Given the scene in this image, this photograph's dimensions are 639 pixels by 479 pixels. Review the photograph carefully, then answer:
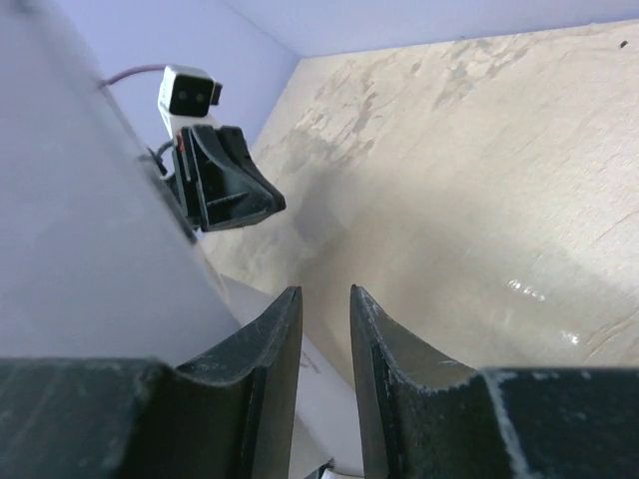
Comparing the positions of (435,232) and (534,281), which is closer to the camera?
(534,281)

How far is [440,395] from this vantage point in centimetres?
4.3

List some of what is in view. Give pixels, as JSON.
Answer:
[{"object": "lid", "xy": [81, 230]}]

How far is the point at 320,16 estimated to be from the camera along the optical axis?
1.555 feet

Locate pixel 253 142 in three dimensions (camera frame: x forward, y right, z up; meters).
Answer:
(0.797, -0.151, 0.211)

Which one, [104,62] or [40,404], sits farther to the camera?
[104,62]

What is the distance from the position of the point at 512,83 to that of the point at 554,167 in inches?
3.06

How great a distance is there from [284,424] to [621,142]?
182mm

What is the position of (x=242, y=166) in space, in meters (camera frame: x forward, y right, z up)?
(0.366, -0.080, 0.074)

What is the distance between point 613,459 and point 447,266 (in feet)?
0.668

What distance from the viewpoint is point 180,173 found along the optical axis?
37.2cm

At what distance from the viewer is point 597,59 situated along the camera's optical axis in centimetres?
19.7

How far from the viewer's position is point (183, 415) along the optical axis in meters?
0.041

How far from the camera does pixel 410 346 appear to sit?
0.284 feet

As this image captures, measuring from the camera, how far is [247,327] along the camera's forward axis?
100mm

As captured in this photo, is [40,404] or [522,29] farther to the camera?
[522,29]

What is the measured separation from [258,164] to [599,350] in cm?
60.0

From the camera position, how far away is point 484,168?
23.3 cm
